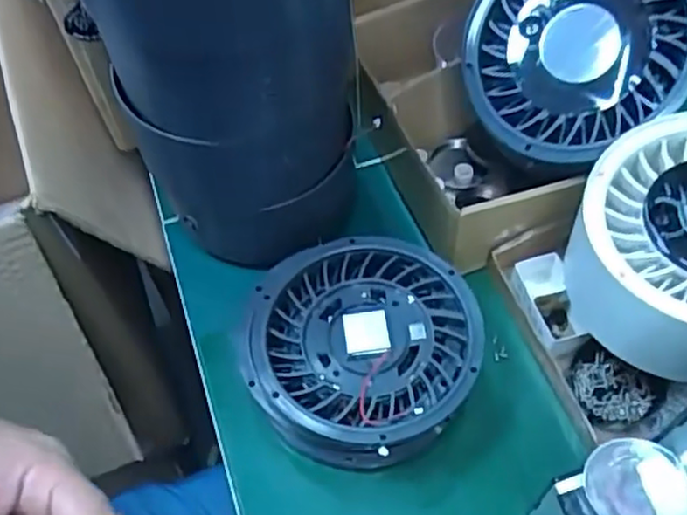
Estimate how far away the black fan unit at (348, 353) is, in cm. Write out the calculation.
Edge pixels: (241, 350), (485, 350)
Actual size: about 15.6 cm
Apparent size = 485 - 241 = 244 px
Focal length: about 690 px
Distance from the camera = focal length * actual size / apparent size = 690 * 15.6 / 244 = 44.1 cm
